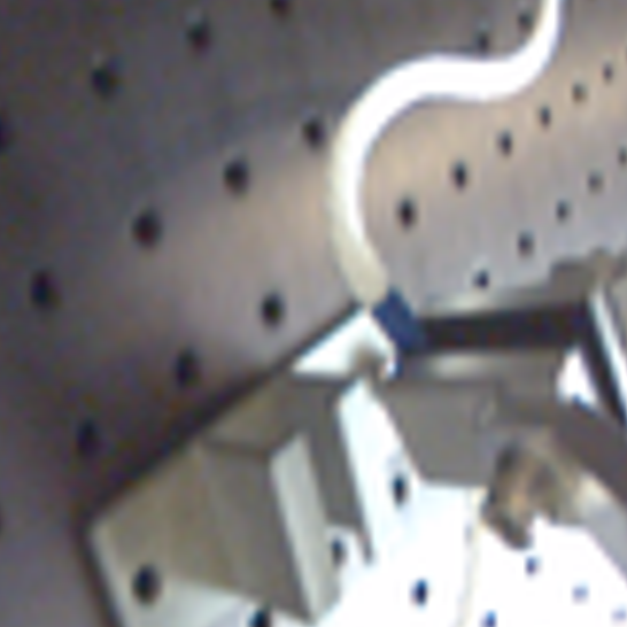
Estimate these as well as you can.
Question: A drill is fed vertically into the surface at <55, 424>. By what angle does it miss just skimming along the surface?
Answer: 90°

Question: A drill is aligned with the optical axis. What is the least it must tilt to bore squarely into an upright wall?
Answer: 49°

